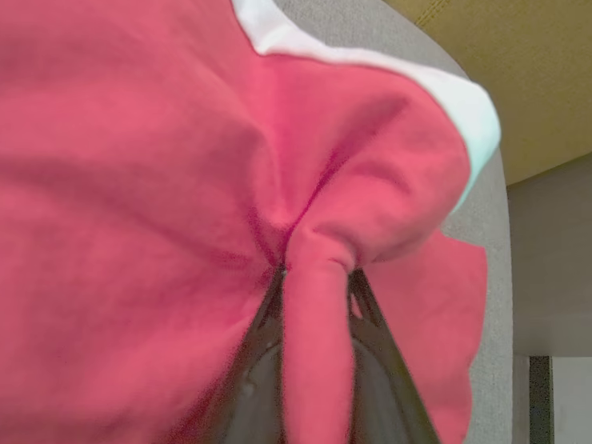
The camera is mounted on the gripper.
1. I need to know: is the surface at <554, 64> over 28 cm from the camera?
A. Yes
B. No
A
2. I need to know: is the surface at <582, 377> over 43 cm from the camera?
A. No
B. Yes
B
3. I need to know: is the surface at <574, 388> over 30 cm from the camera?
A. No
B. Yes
B
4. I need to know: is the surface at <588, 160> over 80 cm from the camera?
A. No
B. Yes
A
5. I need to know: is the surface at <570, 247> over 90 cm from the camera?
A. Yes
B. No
B
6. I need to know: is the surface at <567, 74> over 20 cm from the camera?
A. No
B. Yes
B
